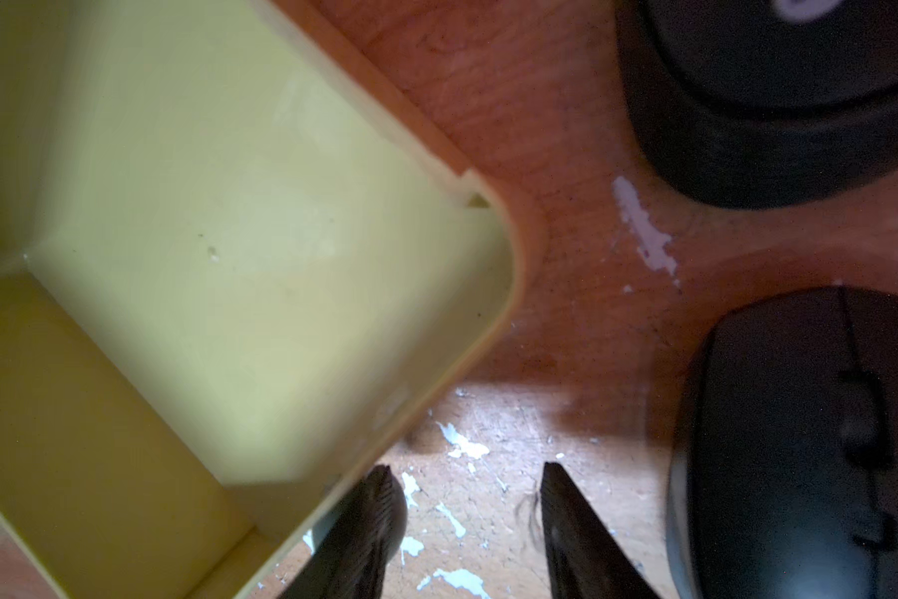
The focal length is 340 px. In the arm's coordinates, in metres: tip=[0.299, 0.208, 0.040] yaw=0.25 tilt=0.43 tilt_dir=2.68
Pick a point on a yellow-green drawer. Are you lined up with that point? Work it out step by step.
Yellow-green drawer: pixel (233, 233)
Going straight down, the gripper lands at: (495, 433)
Gap right in the image ≈ -0.088 m
Gap up in the image ≈ 0.065 m
Image right, in the arm's axes = (cos(yaw), sin(yaw)) = (cos(0.25), sin(0.25)) = (0.969, 0.247)
Image up, in the arm's axes = (-sin(yaw), cos(yaw)) = (-0.247, 0.969)
Move = gap right × image right + gap up × image up = -0.088 × (0.969, 0.247) + 0.065 × (-0.247, 0.969) = (-0.101, 0.041) m
Goal = tip + move = (0.299, 0.208) + (-0.101, 0.041) = (0.198, 0.249) m
Distance to move = √((-0.101)² + 0.041²) = 0.109 m
Lined up (within 0.02 m)? 0.109 ≥ 0.02, so no
